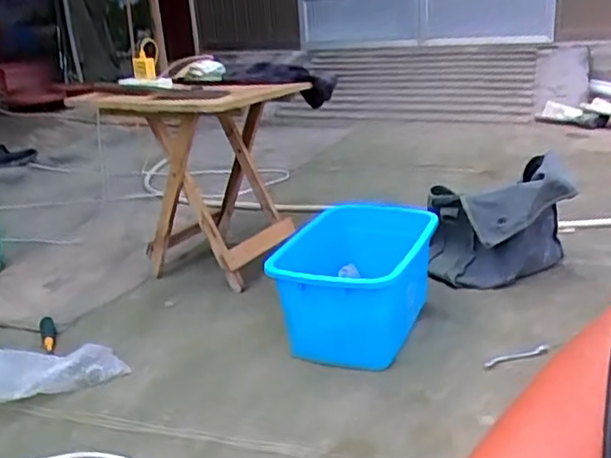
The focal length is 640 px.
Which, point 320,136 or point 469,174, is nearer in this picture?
point 469,174

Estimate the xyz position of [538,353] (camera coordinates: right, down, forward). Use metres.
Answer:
(0.444, 0.237, 1.199)

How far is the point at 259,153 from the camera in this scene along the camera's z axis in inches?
109.31

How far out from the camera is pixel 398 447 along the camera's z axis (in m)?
1.006

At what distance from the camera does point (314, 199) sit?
250.9 centimetres

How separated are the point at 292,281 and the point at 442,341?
1.178 feet

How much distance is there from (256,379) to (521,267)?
2.227 ft

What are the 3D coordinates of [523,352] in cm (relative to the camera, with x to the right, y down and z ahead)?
(41.7, 23.6, 120.6)

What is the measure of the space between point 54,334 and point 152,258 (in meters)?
0.340

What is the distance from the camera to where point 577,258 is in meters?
1.562

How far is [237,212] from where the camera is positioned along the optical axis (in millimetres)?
2008

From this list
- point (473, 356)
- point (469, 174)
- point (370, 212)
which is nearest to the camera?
point (473, 356)

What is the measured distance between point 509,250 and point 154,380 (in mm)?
825

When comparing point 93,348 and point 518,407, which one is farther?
point 93,348

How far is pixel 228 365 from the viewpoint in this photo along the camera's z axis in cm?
126.5

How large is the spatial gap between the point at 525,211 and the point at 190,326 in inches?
30.01

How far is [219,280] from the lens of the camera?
1.672m

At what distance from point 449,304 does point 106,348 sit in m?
0.739

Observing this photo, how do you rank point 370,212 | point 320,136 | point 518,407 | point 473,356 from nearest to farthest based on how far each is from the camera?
point 518,407
point 473,356
point 370,212
point 320,136

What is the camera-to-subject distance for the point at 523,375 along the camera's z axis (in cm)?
116.0

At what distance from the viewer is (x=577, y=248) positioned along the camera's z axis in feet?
5.345

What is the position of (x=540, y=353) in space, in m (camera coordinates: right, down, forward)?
(0.447, 0.238, 1.197)
